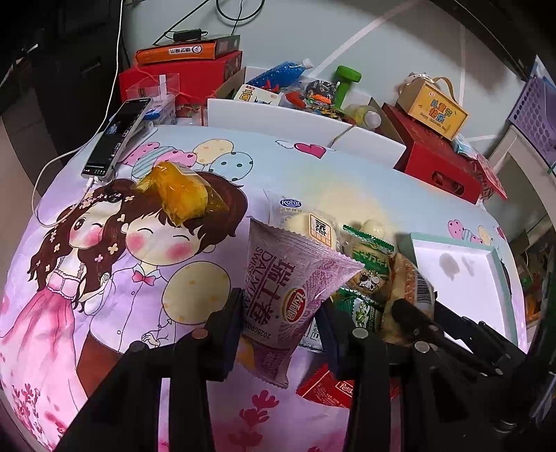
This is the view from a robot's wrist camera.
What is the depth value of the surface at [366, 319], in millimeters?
158
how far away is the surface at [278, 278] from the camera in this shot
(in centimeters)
10.2
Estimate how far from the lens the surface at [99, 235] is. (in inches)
7.4
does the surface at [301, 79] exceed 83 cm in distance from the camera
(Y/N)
N
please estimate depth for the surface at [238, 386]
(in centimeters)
15.1
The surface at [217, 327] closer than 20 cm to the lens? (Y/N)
Y
